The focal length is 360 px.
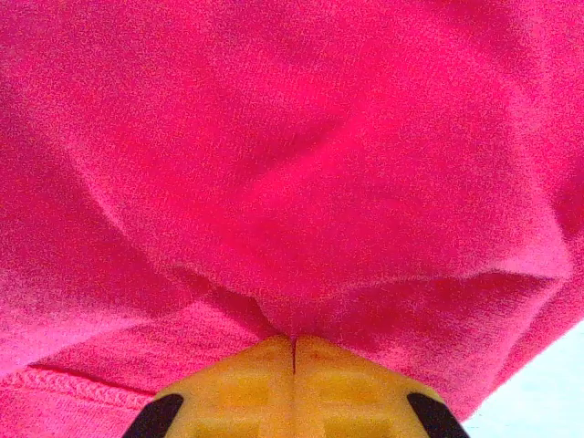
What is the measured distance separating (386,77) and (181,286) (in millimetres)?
68

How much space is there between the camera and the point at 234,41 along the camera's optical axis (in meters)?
0.063

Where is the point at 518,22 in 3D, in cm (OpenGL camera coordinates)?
(4.7, 4.0, -7.2)

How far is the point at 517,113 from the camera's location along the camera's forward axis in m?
0.080

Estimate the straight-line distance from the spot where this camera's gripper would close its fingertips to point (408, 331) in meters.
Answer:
0.031

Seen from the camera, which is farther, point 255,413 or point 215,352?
point 215,352

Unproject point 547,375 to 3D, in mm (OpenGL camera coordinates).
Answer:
(85, -50, -115)

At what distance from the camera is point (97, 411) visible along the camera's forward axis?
92 mm

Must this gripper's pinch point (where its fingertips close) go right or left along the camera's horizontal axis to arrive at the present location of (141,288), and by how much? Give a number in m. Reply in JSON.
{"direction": "left", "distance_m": 0.036}

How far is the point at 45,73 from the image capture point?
0.059 metres

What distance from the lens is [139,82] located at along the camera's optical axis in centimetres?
6.3

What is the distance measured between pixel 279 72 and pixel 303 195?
28mm

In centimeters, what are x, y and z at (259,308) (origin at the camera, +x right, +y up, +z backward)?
(-0.7, -2.3, -9.3)

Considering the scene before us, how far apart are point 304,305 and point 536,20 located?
3.17 inches

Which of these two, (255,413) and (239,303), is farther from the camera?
(239,303)

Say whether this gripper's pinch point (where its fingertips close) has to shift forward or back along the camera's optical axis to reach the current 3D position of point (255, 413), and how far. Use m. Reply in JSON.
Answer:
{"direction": "back", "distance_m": 0.034}

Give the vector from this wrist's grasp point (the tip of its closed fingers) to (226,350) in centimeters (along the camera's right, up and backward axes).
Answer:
(-1.8, 0.0, -0.3)

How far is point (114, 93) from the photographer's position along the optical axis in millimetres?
62

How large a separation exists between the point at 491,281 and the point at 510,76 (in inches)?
1.97

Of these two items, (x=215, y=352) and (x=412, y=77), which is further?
(x=215, y=352)

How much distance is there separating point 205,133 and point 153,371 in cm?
6.2

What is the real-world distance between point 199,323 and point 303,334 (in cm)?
2.7

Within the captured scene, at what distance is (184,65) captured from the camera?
0.207 feet

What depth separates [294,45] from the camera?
0.212 ft

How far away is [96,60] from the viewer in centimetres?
6.0
